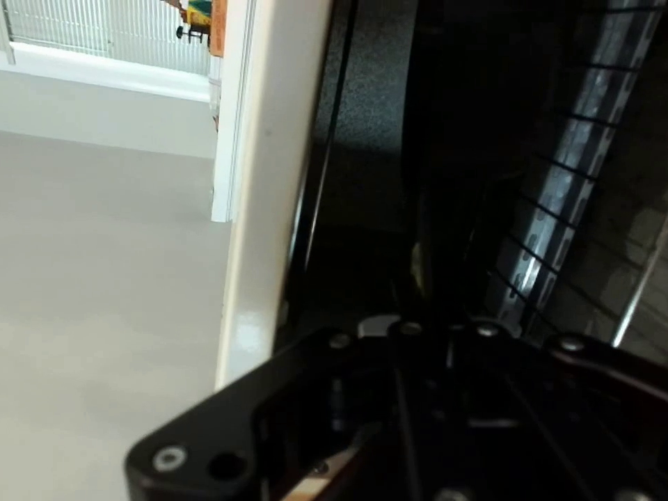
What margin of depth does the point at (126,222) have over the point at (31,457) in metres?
Approx. 0.58 m.
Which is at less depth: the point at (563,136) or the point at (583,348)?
The point at (583,348).
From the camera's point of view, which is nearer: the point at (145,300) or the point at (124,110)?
The point at (145,300).
